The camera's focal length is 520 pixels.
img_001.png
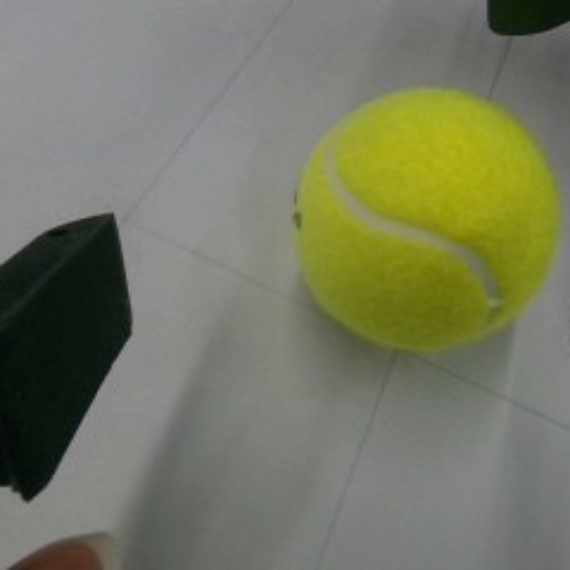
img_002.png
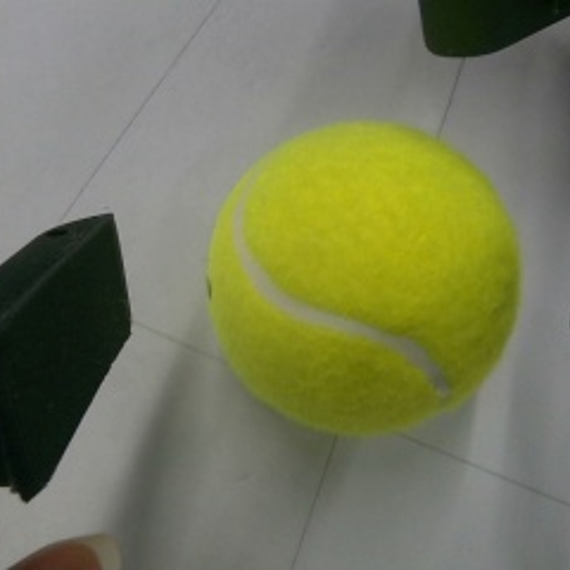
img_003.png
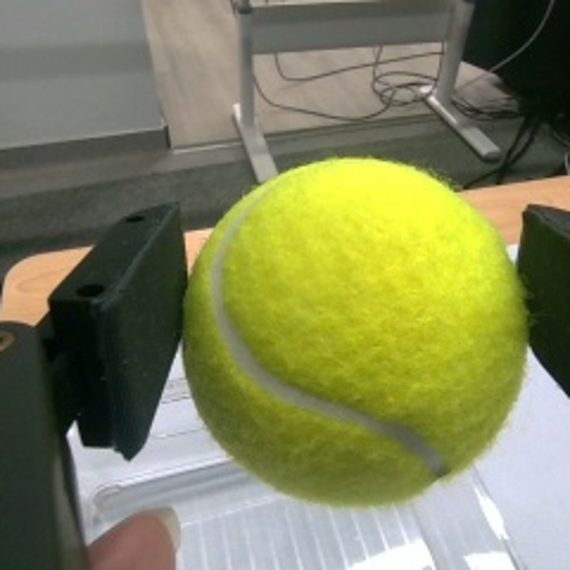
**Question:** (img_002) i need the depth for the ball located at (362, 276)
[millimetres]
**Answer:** The ball located at (362, 276) sits about 85 mm away.

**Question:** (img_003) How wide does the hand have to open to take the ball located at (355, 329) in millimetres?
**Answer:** It measures about 54 mm.

